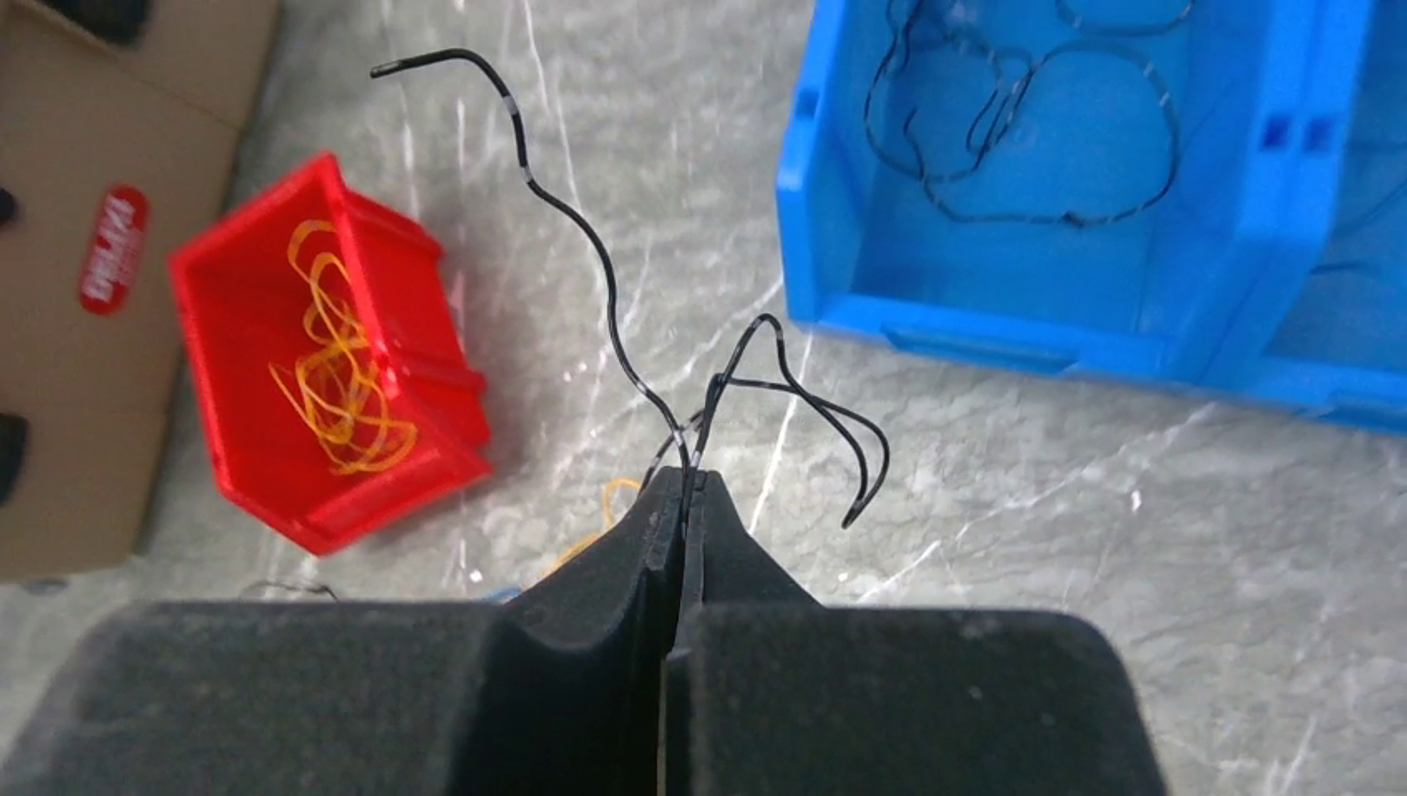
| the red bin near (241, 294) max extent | 186 mm |
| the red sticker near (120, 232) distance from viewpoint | 426 mm |
